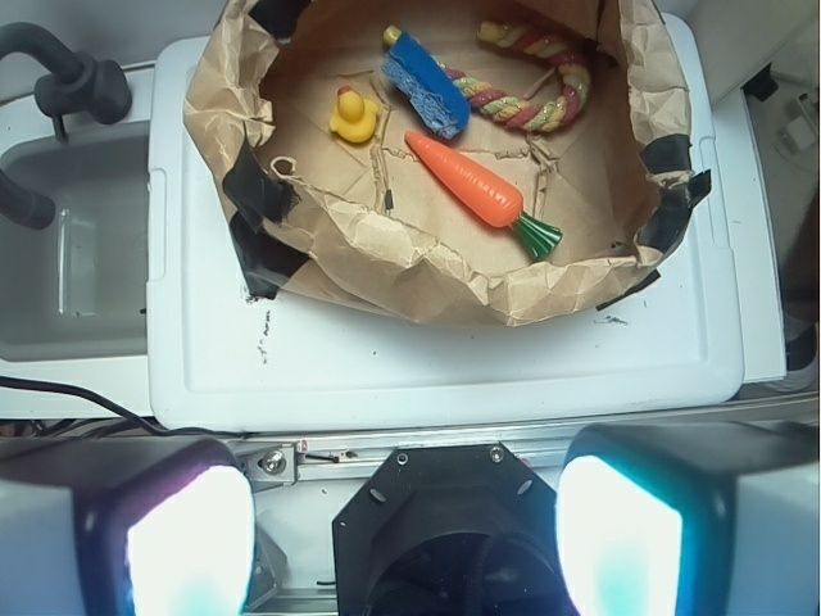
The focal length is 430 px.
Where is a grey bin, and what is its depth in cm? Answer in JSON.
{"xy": [66, 244], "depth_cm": 30.7}
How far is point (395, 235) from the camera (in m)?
0.177
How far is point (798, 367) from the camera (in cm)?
27.8
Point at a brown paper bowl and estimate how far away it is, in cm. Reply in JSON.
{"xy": [386, 250], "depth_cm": 17.7}
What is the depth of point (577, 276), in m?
0.180
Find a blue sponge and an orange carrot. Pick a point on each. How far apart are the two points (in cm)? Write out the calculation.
Blue sponge: at (423, 84), depth ≈ 27.2 cm
Orange carrot: at (471, 186), depth ≈ 27.8 cm
Offset across the image ≈ 7.4 cm
Depth offset = 27.8 − 27.2 = 0.6 cm
Distance = √(offset across the image² + depth offset²) = √(7.4² + 0.6²) = 7.4 cm
